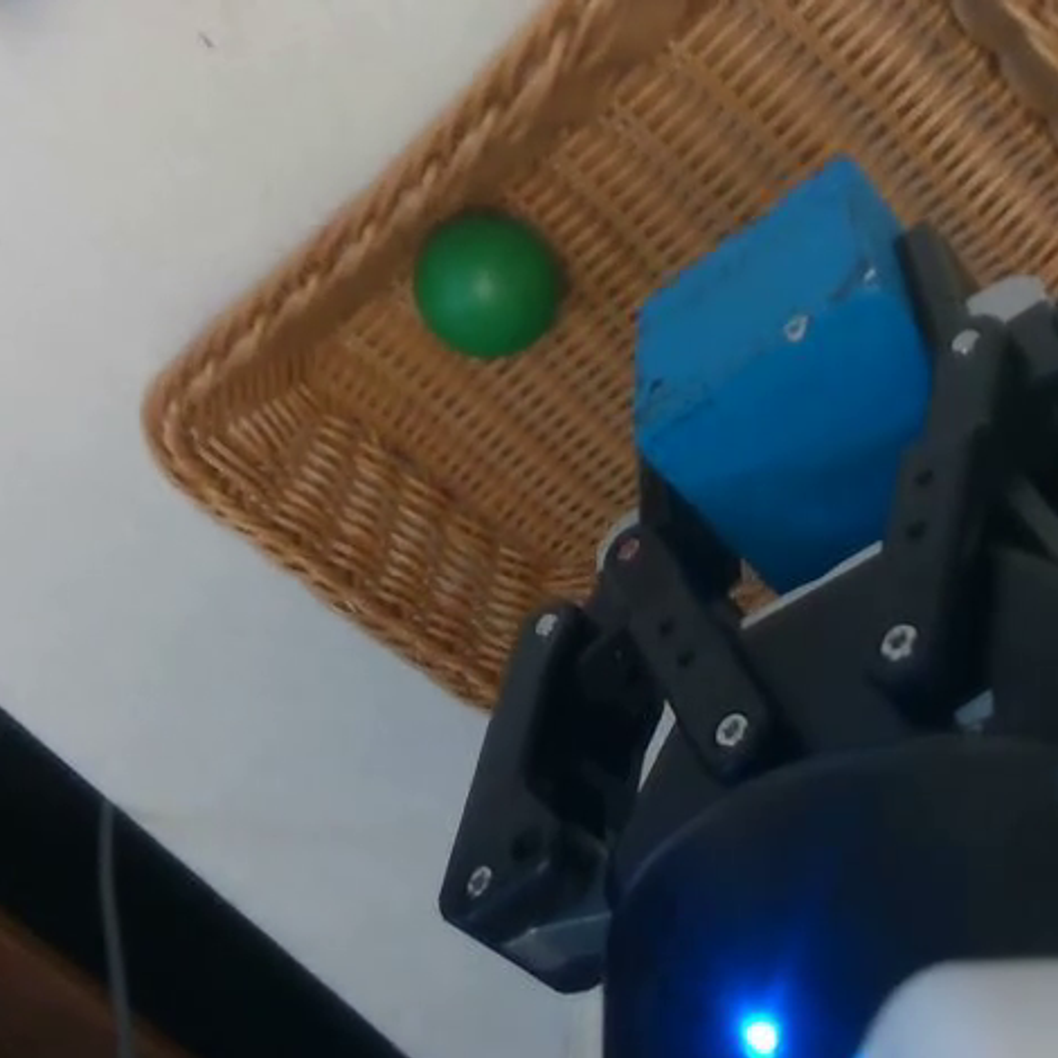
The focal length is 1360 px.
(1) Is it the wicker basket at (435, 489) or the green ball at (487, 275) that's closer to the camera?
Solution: The green ball.
